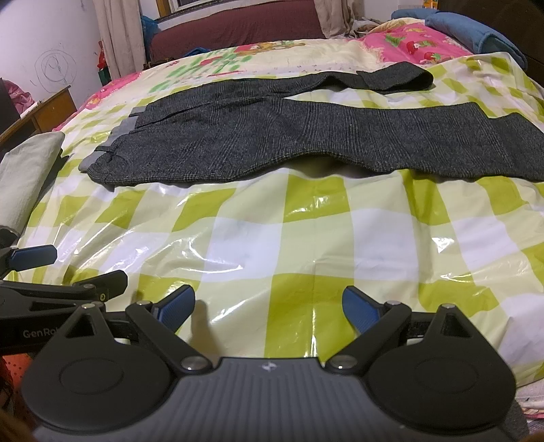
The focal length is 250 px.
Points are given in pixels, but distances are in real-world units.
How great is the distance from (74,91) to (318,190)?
2577 millimetres

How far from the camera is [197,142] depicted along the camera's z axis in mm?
325

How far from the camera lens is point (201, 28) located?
5.296 ft

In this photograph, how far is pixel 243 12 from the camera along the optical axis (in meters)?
1.521

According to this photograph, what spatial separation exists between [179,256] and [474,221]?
263mm

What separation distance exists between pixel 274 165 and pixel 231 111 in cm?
19.0

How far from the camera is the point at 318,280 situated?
6.24 inches

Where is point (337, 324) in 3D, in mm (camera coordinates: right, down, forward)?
(42, 58, 143)

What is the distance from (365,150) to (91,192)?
1.160 ft

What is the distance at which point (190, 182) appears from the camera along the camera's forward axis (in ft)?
0.895

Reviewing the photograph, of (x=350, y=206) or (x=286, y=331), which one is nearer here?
(x=286, y=331)

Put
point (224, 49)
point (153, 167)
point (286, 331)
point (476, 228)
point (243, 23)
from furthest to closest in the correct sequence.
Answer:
point (243, 23)
point (224, 49)
point (153, 167)
point (476, 228)
point (286, 331)

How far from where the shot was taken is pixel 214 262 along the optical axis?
0.610ft

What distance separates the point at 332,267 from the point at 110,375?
5.63 inches

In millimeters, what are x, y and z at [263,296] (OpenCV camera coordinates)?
(-3, 42, 155)

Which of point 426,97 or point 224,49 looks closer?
point 426,97

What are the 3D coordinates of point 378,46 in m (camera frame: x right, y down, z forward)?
(0.344, -0.573, 0.588)

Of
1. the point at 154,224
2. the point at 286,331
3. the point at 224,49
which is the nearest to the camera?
the point at 286,331

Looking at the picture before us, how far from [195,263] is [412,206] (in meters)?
0.187

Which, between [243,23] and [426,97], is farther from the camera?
[243,23]

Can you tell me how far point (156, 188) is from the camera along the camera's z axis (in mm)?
268

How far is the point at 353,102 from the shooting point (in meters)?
0.364

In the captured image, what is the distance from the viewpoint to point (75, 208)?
0.865 ft
